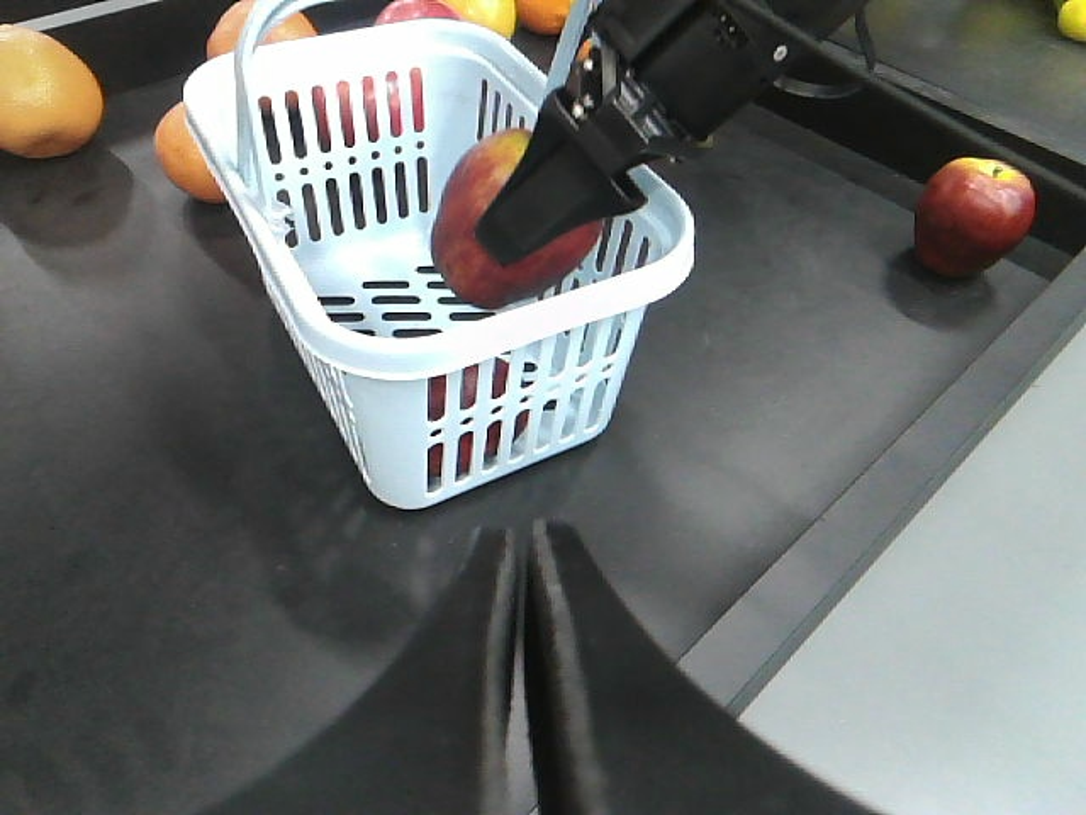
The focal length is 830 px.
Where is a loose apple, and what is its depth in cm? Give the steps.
Position in the image: (976, 213)
Edges: (975, 158), (975, 275)
Span in pixels = 275 - 158 = 117 px
Actual span ≈ 8.1 cm
Distance from the camera = focal length * actual span / span in pixels = 830 * 8.1 / 117 = 57.5 cm
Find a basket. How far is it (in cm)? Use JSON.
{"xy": [560, 314], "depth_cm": 36.9}
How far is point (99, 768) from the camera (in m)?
0.359
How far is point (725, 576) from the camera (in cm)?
44.1
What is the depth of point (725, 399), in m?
0.527
